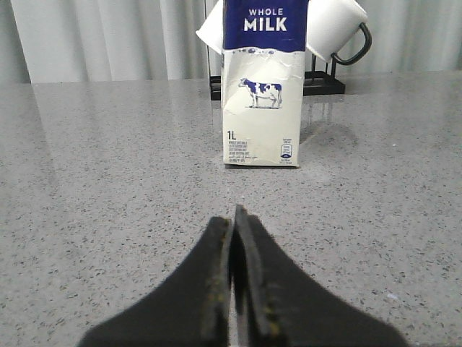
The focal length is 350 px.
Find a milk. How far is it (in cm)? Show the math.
Position in the image: (265, 30)
Edges: (221, 80), (302, 83)
Apparent size = √((302 − 221)² + (83 − 80)²) = 81 px
Real size ≈ 7.1 cm
Depth = focal length × real size / apparent size = 350 × 7.1 / 81 = 30.7 cm
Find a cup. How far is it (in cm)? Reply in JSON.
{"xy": [334, 21], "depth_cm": 51.4}
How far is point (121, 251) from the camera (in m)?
0.242
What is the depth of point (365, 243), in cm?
24.1
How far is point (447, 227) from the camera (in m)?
0.255
